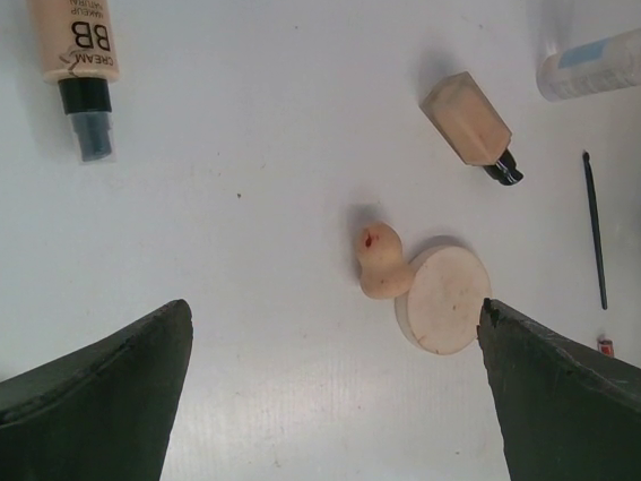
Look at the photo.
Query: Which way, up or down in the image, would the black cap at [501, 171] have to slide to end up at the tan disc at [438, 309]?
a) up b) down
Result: b
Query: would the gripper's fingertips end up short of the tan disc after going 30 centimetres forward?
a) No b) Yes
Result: a
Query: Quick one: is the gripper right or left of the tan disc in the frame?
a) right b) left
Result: b
